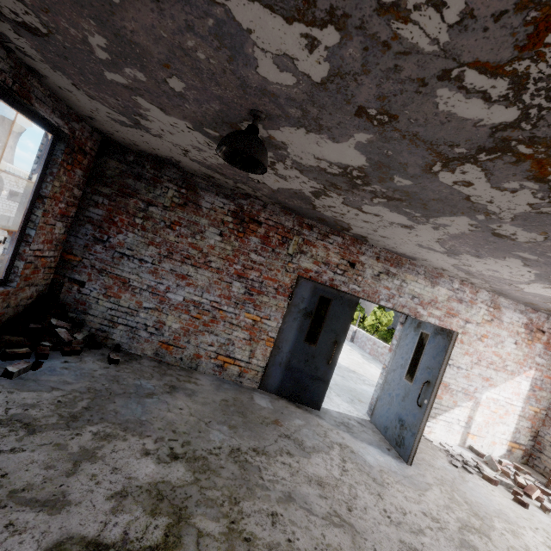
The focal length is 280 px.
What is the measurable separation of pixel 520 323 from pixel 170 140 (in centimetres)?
734

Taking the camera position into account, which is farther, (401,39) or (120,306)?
(120,306)

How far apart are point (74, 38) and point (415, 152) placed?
2628mm

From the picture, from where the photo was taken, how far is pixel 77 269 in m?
4.48

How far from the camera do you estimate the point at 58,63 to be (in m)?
2.50

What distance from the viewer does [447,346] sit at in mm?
4246

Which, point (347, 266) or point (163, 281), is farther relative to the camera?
point (347, 266)

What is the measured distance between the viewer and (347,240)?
5117 millimetres

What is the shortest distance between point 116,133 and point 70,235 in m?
1.81

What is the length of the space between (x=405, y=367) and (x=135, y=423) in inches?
170

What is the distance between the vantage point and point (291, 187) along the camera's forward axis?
3.59 m

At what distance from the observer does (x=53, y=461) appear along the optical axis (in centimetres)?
227

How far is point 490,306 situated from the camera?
5.63 m

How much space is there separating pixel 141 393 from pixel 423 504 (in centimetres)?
380

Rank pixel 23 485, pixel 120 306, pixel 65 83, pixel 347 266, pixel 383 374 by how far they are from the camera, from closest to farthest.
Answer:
pixel 23 485
pixel 65 83
pixel 120 306
pixel 347 266
pixel 383 374

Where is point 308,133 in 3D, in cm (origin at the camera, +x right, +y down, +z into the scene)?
(26, -113, 219)

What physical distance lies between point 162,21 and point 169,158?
2.92 m

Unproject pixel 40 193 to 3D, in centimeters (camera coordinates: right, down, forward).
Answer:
(-318, -111, 373)

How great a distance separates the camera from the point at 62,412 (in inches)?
111

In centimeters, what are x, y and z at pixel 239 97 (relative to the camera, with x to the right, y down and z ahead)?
(-26, -132, 204)

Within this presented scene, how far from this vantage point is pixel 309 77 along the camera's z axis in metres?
1.60

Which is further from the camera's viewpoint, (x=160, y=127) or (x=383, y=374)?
(x=383, y=374)

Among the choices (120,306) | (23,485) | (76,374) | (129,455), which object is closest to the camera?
(23,485)
